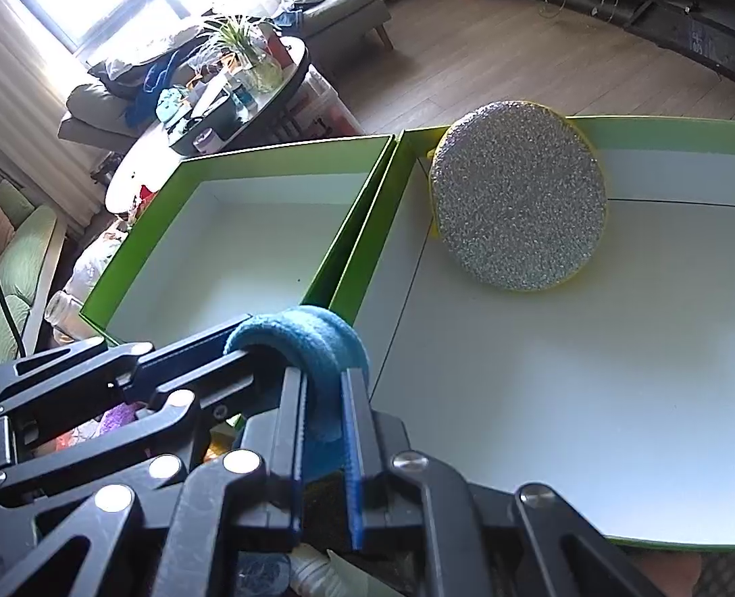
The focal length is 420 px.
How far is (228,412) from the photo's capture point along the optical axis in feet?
0.377

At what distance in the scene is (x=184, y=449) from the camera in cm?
9.1

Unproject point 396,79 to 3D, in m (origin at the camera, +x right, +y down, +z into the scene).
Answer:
(0.136, -0.873, 1.499)

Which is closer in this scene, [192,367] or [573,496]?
[192,367]

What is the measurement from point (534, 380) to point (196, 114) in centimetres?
93.8

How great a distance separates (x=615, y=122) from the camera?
0.186 metres

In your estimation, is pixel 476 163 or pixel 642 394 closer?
pixel 642 394

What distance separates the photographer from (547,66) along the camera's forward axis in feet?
3.766

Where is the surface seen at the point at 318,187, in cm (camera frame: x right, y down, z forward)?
(-4.0, -9.3, 33.7)

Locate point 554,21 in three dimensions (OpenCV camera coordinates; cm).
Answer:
(78.4, -107.7, 125.9)

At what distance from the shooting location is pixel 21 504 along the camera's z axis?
0.067 metres

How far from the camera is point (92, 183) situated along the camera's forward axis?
208.2 centimetres

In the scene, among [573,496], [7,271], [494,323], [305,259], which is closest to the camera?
[573,496]

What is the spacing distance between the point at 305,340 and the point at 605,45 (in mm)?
1553

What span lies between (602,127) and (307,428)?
21.4cm

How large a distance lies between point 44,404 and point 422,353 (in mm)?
197

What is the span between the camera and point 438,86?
1.347 meters

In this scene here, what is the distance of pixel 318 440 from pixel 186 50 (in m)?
1.644

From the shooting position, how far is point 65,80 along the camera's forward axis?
5.301 ft

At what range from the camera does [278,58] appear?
88.1 cm

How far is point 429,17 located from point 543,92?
3.305ft

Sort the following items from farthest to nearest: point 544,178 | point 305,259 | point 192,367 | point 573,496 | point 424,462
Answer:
1. point 305,259
2. point 544,178
3. point 573,496
4. point 192,367
5. point 424,462

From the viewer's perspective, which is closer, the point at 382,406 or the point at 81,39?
the point at 382,406
